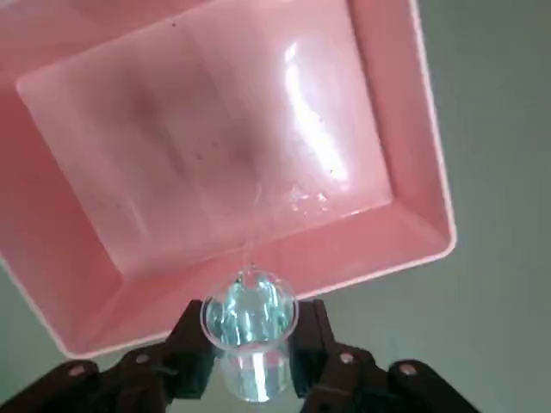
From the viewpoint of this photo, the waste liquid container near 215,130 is 12.2 inches away.
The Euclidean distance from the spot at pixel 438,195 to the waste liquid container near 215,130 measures 7.8 inches.
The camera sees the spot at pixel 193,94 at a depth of 11.7 inches.
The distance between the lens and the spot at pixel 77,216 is 12.7 inches.
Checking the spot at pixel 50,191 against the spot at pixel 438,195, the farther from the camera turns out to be the spot at pixel 50,191.
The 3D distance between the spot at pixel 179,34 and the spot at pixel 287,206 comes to 7.1 inches.
